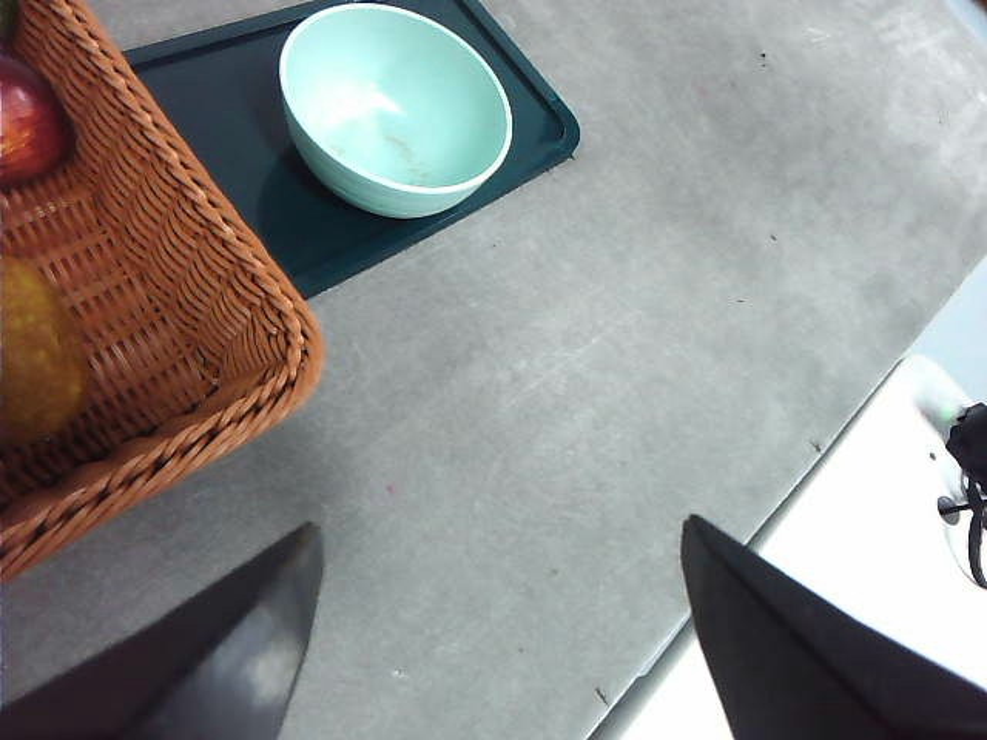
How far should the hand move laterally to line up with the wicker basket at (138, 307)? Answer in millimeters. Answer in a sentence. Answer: The side-to-side move that centers the gripper on the wicker basket at (138, 307) is 166 millimeters left.
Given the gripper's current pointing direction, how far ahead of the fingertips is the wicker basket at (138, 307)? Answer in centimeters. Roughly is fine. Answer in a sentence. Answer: In the pointing direction, the distance still to close between the jaws and the wicker basket at (138, 307) is 20 centimeters.
